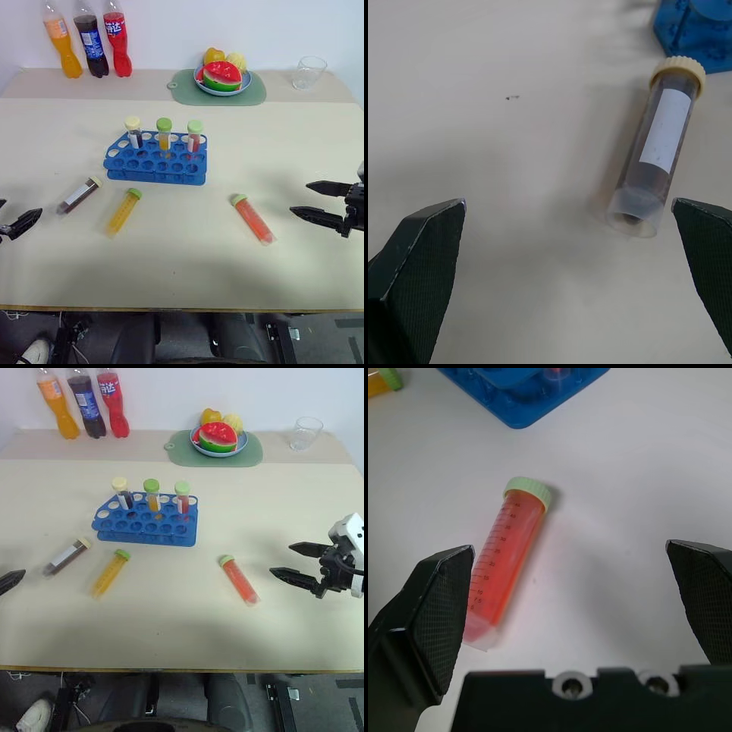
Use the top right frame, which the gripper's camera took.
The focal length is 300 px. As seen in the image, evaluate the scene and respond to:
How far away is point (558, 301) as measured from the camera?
134mm

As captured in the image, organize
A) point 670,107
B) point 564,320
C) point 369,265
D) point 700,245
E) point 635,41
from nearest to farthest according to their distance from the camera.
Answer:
point 369,265
point 700,245
point 564,320
point 670,107
point 635,41

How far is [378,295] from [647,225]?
0.127 meters

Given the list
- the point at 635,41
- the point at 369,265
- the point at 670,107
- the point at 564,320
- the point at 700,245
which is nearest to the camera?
the point at 369,265

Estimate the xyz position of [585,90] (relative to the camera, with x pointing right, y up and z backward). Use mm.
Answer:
(25, 64, -211)

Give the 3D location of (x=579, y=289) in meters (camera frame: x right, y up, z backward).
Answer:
(0.013, -0.050, -0.139)

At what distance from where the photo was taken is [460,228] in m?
0.097

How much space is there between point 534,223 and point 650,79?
123 mm

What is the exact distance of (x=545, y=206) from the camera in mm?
165

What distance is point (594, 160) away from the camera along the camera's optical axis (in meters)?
0.182

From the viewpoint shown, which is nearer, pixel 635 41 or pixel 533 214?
pixel 533 214

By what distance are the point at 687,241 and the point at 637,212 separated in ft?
0.183

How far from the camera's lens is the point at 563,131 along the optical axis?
0.635ft

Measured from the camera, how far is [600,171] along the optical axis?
0.178m

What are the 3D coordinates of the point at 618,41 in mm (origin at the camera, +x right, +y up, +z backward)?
(54, 110, -237)

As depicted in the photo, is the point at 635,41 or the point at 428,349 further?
the point at 635,41

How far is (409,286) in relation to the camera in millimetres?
62

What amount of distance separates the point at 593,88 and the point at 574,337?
15.8 cm

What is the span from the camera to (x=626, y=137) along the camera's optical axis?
19.1 centimetres

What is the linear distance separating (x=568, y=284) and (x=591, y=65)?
0.527ft

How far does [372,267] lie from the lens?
61mm

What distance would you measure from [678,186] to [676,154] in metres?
0.020

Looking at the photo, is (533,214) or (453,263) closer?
(453,263)
